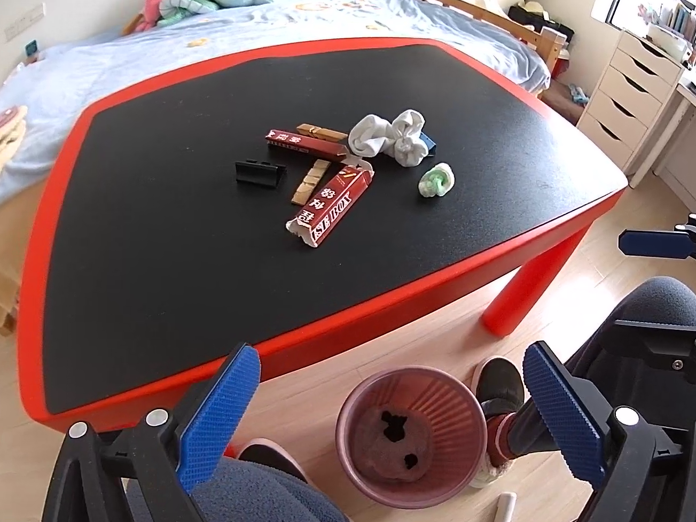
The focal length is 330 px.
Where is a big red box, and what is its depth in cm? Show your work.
Location: (332, 206)
Endpoints: (320, 189), (346, 212)
Apparent size = √((346 − 320)² + (212 − 189)²) = 35 px
Actual size ≈ 2.7 cm
Distance from the camera = focal length × actual size ÷ apparent size = 330 × 2.7 ÷ 35 = 25.5 cm
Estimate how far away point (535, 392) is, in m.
0.095
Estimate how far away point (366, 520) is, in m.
0.462
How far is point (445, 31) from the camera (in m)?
0.922
